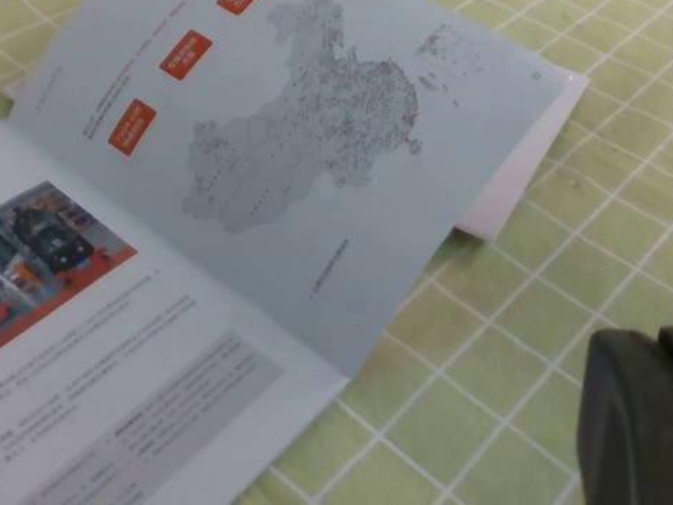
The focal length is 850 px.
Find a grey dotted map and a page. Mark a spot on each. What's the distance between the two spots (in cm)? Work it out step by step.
Grey dotted map: at (344, 112), depth ≈ 48.2 cm
Page: at (58, 360), depth ≈ 42.4 cm
Offset across the image ≈ 19.1 cm
Depth offset = 48.2 − 42.4 = 5.8 cm
Straight-line distance = √(offset across the image² + depth offset²) = √(19.1² + 5.8²) = 20.0 cm
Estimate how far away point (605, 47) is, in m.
0.679
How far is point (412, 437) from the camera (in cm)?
40.3
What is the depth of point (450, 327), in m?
0.453
